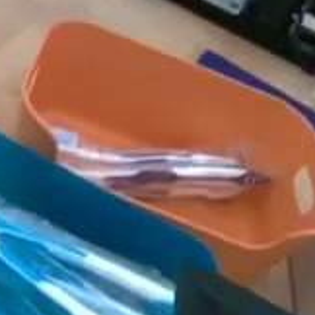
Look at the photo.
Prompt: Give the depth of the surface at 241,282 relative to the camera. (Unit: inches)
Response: Approx. 16.4 inches.

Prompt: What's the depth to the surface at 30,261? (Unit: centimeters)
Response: Approx. 28.5 centimeters.

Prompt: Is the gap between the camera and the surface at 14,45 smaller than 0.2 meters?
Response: No.

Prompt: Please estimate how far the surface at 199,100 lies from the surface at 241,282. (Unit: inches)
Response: Approx. 5.6 inches.

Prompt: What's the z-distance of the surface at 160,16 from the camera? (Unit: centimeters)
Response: Approx. 72.3 centimeters.

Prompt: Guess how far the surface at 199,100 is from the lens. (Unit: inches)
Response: Approx. 19.2 inches.

